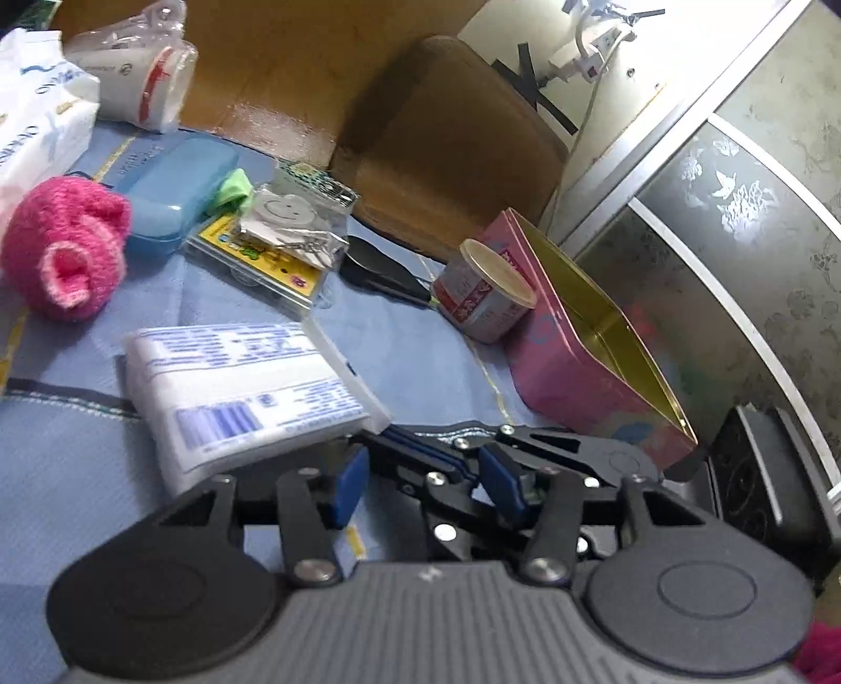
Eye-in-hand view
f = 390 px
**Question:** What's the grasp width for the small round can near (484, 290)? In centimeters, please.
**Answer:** About 7.6 cm

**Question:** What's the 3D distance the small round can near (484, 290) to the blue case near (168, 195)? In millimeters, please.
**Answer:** About 229 mm

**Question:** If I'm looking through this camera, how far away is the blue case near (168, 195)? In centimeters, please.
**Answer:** About 15.5 cm

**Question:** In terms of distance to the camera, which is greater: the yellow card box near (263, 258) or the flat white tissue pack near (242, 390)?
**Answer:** The yellow card box

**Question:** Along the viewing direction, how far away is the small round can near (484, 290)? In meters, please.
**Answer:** About 0.299 m

